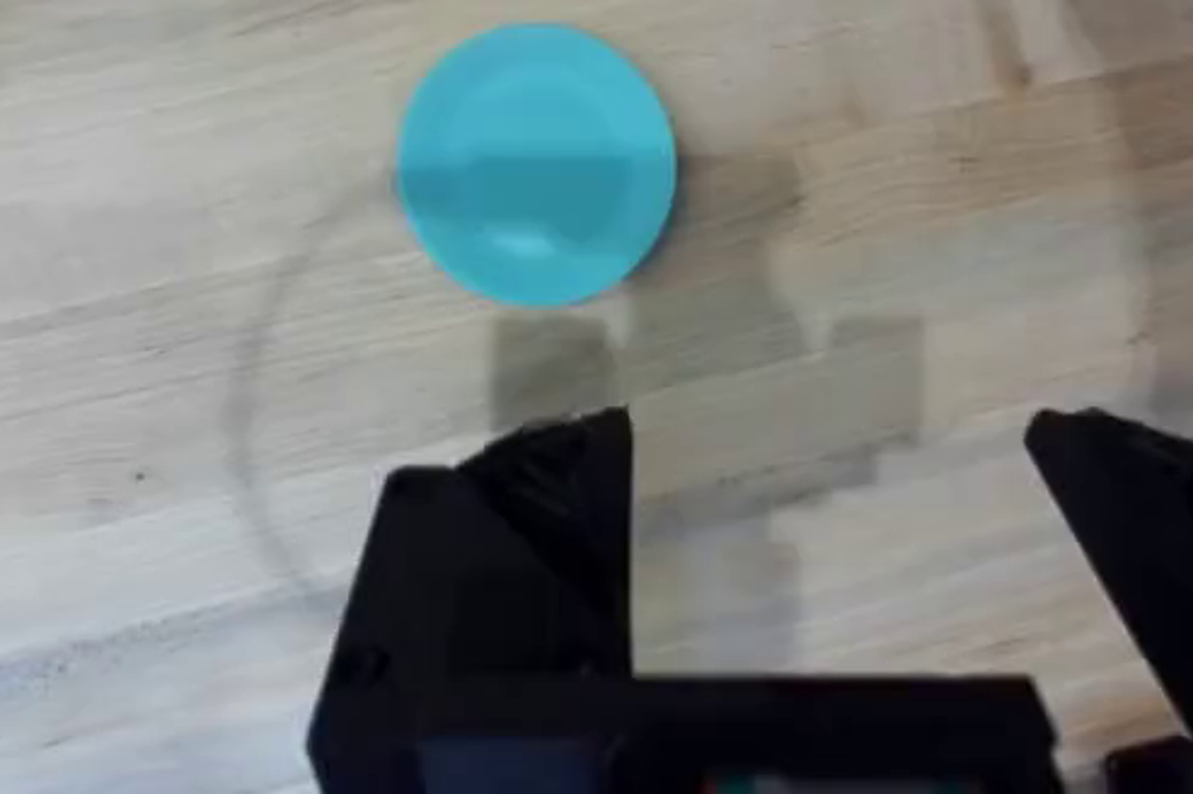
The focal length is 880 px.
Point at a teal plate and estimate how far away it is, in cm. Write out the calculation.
Pixel: (536, 160)
Opposite edges: (395, 165), (676, 165)
Size in pixels = 676 - 395 = 281 px
Actual size ≈ 11.7 cm
Depth = focal length × actual size / size in pixels = 880 × 11.7 / 281 = 36.6 cm
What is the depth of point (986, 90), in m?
0.386
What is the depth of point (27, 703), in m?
0.386
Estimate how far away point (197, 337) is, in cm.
37.3
